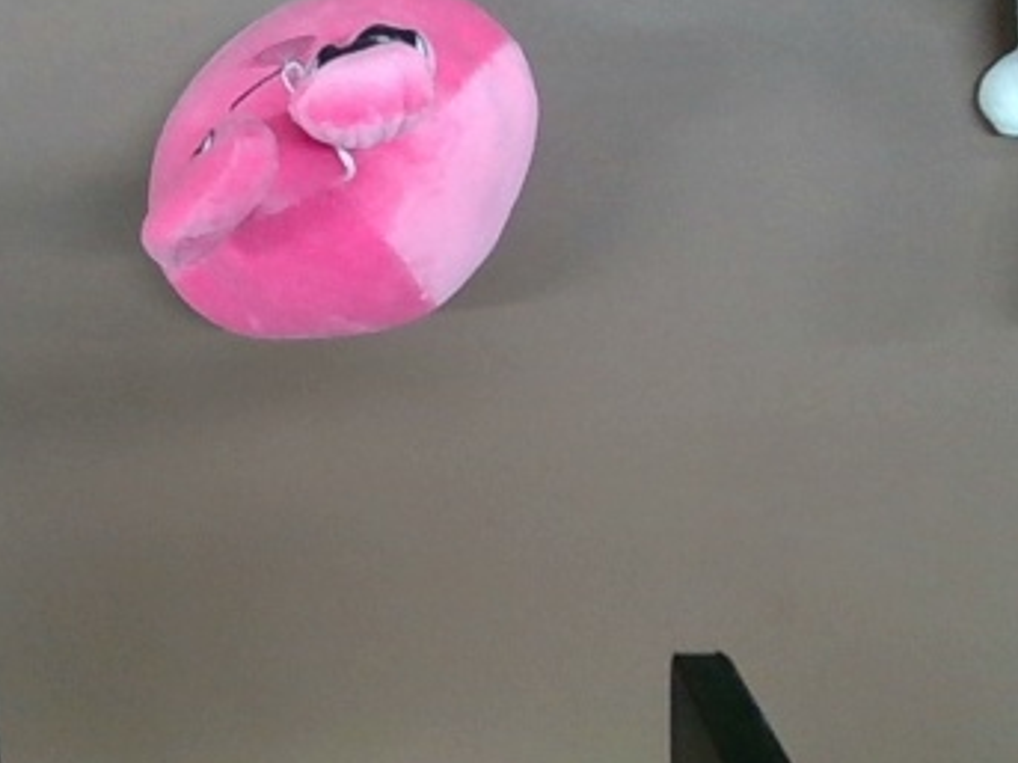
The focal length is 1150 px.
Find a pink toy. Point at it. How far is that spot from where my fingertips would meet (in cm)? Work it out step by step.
Where the fingertips would meet: pixel (335, 678), depth: about 16.4 cm
Pink toy: pixel (339, 164), depth: about 43.6 cm
Ahead = object depth - fingertip depth = 43.6 - 16.4 = 27.2 cm
Right of the fingertips: about -1.6 cm
Down from the fingertips: about -9.6 cm
Distance = sqrt(ahead^2 + right^2 + down^2) = sqrt(27.2^2 + (-1.6)^2 + (-9.6)^2) = 28.9 cm
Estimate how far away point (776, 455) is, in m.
0.620
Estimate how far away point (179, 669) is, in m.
0.670
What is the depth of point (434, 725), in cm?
67.0
